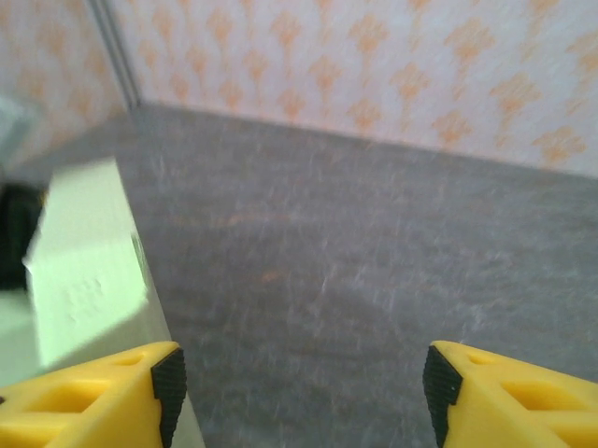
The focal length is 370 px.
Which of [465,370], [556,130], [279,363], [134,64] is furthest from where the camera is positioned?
[134,64]

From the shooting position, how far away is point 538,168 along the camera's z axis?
51.9 centimetres

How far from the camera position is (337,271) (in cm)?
39.3

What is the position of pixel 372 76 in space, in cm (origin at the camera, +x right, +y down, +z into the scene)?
(10.9, -22.7, 56.9)

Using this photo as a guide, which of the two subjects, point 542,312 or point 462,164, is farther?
point 462,164

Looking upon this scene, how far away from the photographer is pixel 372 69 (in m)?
0.563

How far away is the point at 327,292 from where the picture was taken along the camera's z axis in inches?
14.62

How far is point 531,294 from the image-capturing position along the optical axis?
35.1 centimetres

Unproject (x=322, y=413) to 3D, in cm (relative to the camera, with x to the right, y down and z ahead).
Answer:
(1.5, 14.8, 28.0)

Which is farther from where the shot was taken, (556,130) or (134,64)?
(134,64)

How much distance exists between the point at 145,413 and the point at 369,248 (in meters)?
0.360

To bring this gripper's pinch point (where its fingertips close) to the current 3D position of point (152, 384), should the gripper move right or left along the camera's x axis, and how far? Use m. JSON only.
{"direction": "left", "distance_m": 0.032}

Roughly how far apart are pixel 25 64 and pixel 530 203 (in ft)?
2.855

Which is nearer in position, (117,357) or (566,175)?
(117,357)

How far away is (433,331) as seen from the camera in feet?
1.075

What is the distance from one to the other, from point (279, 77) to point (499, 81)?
35.4 cm

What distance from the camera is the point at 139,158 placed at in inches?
24.49

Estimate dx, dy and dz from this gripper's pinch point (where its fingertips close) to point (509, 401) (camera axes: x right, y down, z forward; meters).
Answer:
(0.035, -0.004, -0.032)

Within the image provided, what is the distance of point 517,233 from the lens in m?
0.418

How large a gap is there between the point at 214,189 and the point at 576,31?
19.35 inches

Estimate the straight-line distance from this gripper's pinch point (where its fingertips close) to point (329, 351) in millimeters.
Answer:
242

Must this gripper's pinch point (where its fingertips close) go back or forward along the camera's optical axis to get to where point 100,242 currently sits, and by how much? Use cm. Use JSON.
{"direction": "forward", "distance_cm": 4.8}

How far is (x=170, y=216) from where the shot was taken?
1.604 feet

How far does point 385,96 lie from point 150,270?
42.9 centimetres

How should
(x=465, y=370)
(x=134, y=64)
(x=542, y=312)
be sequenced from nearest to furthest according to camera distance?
(x=465, y=370) < (x=542, y=312) < (x=134, y=64)

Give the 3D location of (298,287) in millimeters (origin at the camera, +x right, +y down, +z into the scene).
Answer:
(-4, 69, 379)

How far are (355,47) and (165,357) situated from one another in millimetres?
570
